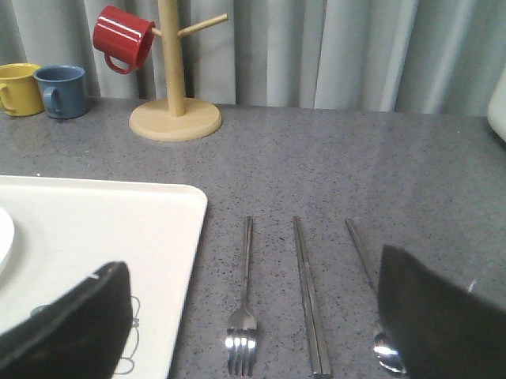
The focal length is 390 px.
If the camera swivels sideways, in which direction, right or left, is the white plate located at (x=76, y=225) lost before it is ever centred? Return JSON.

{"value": "right"}

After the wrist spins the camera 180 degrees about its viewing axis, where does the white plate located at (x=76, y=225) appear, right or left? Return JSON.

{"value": "right"}

